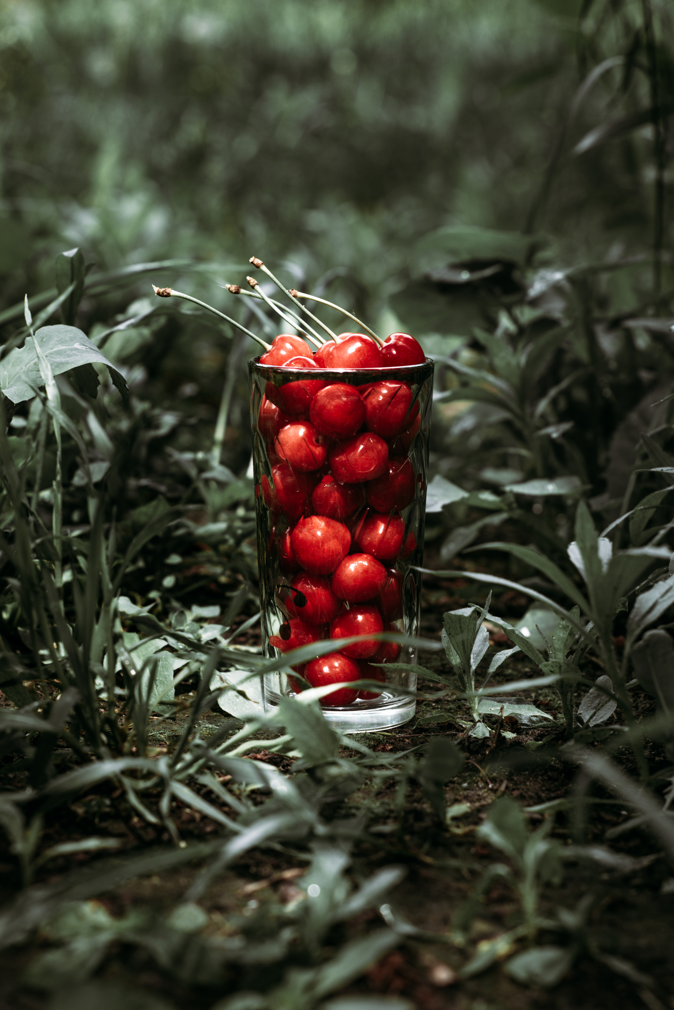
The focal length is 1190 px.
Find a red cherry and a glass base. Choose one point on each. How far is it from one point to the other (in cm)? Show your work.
Red cherry: at (359, 459), depth ≈ 47.1 cm
Glass base: at (362, 713), depth ≈ 48.0 cm
Gap in the image plane ≈ 10.2 cm
Depth gap = 48.0 - 47.1 = 0.9 cm
Distance = √(gap in the image plane² + depth gap²) = √(10.2² + 0.9²) = 10.2 cm
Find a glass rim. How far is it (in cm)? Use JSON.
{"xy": [340, 374], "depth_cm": 46.1}
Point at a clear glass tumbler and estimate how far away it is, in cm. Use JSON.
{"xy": [343, 528], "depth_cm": 47.9}
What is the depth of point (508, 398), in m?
0.630
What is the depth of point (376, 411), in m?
0.470
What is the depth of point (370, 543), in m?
0.482
